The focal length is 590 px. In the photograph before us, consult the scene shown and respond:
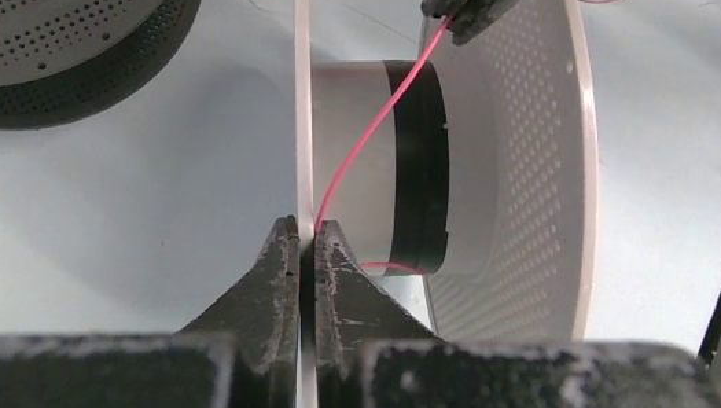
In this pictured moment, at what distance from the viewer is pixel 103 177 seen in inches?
11.87

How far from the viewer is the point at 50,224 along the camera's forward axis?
0.958 ft

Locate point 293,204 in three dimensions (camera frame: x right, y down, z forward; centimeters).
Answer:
(-3.7, 0.0, 32.3)

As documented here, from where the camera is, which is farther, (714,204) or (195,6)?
(714,204)

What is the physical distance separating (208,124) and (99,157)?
2.35 inches

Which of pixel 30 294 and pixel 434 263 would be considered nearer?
pixel 434 263

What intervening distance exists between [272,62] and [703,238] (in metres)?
0.281

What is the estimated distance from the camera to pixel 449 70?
21.5 centimetres

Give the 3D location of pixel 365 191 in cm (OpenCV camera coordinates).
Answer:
(0.2, -0.5, 21.3)

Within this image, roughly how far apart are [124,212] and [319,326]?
0.813 ft

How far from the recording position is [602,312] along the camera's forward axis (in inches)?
13.83

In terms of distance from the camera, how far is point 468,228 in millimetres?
205

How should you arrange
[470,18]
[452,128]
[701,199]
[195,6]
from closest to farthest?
[470,18] → [452,128] → [195,6] → [701,199]

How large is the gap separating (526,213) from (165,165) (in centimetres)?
20.6

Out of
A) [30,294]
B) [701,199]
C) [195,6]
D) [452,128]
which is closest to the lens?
[452,128]

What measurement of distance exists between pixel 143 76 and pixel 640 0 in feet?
1.065

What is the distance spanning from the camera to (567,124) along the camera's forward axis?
0.507 feet

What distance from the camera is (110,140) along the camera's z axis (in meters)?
0.306

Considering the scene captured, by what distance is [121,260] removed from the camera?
29.7 centimetres

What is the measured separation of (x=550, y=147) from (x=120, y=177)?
8.95 inches

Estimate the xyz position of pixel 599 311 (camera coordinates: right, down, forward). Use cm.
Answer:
(13.5, 6.0, 35.1)

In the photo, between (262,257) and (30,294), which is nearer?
(262,257)

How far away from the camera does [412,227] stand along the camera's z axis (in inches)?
8.65
